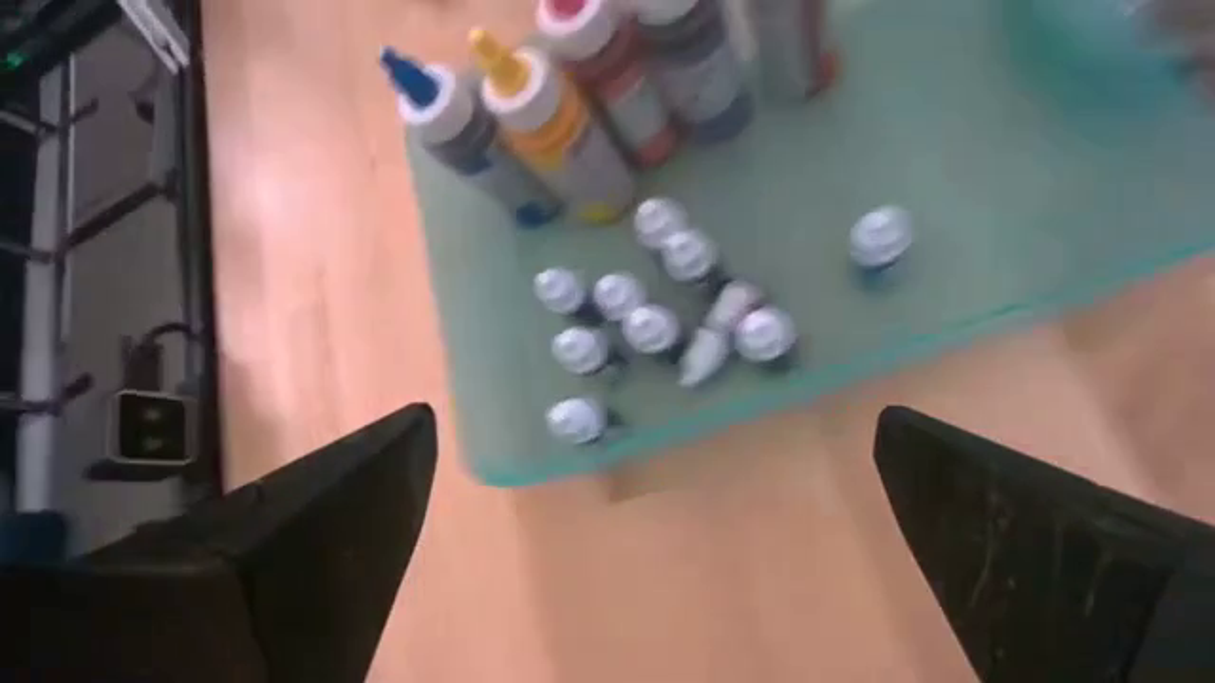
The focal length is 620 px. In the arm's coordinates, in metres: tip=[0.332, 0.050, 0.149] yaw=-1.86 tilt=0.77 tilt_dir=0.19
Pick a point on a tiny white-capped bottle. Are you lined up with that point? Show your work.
Tiny white-capped bottle: at (617, 295)
Where the gripper would land if it went straight down: (793, 498)
Gap right in the picture ≈ -0.054 m
Gap up in the picture ≈ 0.078 m
Picture right, in the arm's axes = (cos(yaw), sin(yaw)) = (cos(-1.86), sin(-1.86)) = (-0.285, -0.958)
Picture up, in the arm's axes = (-sin(yaw), cos(yaw)) = (0.958, -0.285)
Move = gap right × picture right + gap up × picture up = -0.054 × (-0.285, -0.958) + 0.078 × (0.958, -0.285) = (0.090, 0.030) m
Goal = tip + move = (0.332, 0.050) + (0.090, 0.030) = (0.422, 0.080) m
Length of the move = √(0.090² + 0.030²) = 0.095 m
Lined up (within 0.02 m)? 0.095 ≥ 0.02, so no
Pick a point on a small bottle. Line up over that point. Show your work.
Small bottle: at (593, 36)
Where the gripper would land if it went straight down: (793, 498)
Gap right in the picture ≈ -0.043 m
Gap up in the picture ≈ 0.159 m
Picture right, in the arm's axes = (cos(yaw), sin(yaw)) = (cos(-1.86), sin(-1.86)) = (-0.285, -0.958)
Picture up, in the arm's axes = (-sin(yaw), cos(yaw)) = (0.958, -0.285)
Move = gap right × picture right + gap up × picture up = -0.043 × (-0.285, -0.958) + 0.159 × (0.958, -0.285) = (0.165, -0.004) m
Goal = tip + move = (0.332, 0.050) + (0.165, -0.004) = (0.497, 0.046) m
Length of the move = √(0.165² + (-0.004)²) = 0.165 m
Lined up to begin with (within 0.02 m)? 0.165 ≥ 0.02, so no
